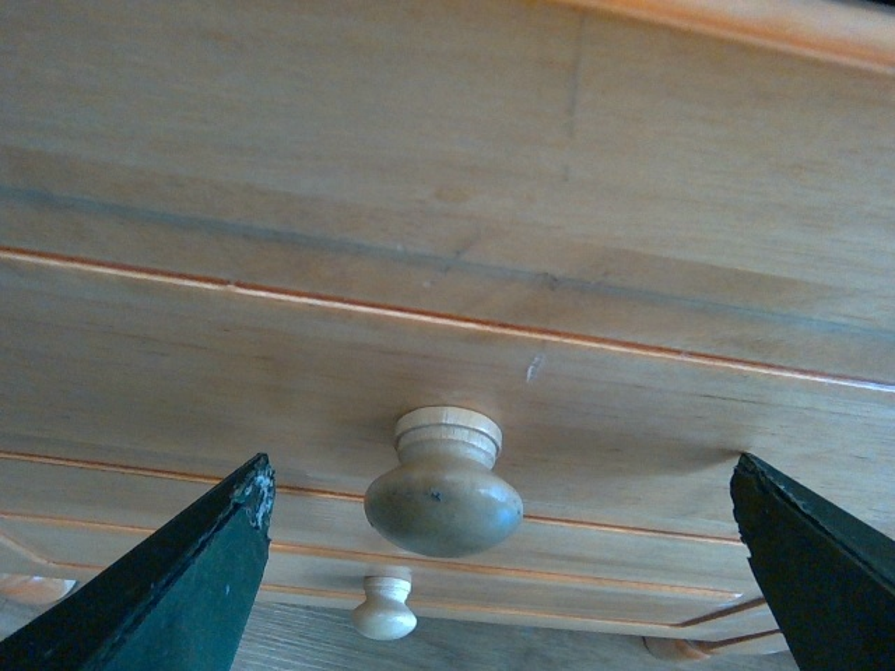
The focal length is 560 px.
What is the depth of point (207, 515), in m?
0.078
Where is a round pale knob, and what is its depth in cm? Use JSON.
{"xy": [383, 618], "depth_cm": 20.4}
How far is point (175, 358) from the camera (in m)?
0.082
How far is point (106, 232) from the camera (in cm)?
6.2
